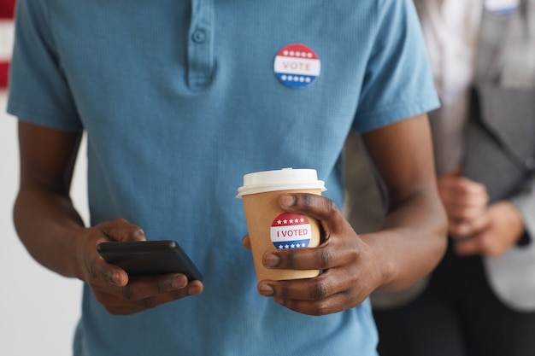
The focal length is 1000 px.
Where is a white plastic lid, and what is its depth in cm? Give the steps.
Location: (280, 181)
Edge pixels: (238, 189), (321, 180)
Span in pixels = √((321 - 238)² + (189 - 180)²) = 83 px
Real span ≈ 8.6 cm
Distance = focal length × real span / span in pixels = 1000 × 8.6 / 83 = 103.6 cm
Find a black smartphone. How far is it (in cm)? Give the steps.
Location: (149, 258)
Edge pixels: (97, 249), (196, 266)
Span in pixels = √((196 - 97)² + (266 - 249)²) = 100 px
Real span ≈ 10.1 cm
Distance = focal length × real span / span in pixels = 1000 × 10.1 / 100 = 101.0 cm
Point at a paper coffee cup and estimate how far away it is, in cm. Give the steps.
Location: (277, 219)
Edge pixels: (277, 170), (282, 279)
Span in pixels = √((282 - 277)² + (279 - 170)²) = 109 px
Real span ≈ 11.2 cm
Distance = focal length × real span / span in pixels = 1000 × 11.2 / 109 = 102.8 cm
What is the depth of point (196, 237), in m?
1.16
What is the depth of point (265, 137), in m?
1.16
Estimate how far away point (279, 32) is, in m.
1.18
